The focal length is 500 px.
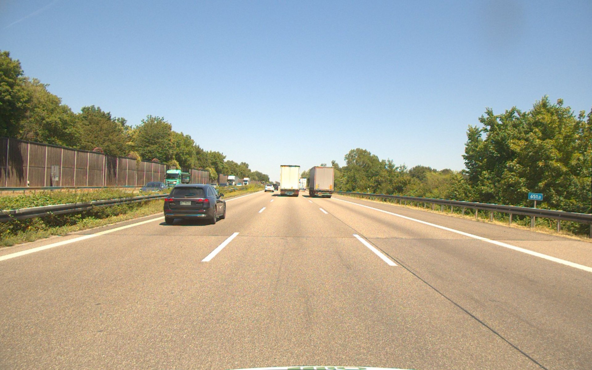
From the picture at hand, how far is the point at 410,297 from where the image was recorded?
6.97 m

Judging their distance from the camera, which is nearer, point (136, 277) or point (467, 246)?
point (136, 277)

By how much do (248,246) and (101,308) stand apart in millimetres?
6120

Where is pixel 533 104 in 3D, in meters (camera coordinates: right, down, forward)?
(16.55, -5.21, 35.36)

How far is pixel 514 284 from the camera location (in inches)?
313

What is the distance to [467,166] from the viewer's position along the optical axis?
4087cm

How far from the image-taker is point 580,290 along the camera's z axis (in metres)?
7.51

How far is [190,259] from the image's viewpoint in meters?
9.88

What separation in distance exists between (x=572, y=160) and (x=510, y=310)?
21144mm

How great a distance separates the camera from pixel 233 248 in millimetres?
11666

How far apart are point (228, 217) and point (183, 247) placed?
33.2ft

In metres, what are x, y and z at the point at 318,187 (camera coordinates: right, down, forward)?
(2.27, 0.70, 64.61)

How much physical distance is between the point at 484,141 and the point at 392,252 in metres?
28.9

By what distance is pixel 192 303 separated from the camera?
6393 millimetres

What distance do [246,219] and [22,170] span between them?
41945mm

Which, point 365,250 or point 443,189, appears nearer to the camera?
point 365,250

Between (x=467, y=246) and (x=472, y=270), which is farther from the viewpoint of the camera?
(x=467, y=246)

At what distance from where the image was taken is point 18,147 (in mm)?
51882

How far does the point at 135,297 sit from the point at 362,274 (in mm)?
3812

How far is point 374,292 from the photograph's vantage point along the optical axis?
7290mm

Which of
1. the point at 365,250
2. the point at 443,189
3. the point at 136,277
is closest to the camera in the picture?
the point at 136,277

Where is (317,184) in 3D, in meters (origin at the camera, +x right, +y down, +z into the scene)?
(2.19, 0.35, 64.53)

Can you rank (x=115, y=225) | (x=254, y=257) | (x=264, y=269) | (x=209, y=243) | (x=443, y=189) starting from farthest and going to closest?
(x=443, y=189) → (x=115, y=225) → (x=209, y=243) → (x=254, y=257) → (x=264, y=269)
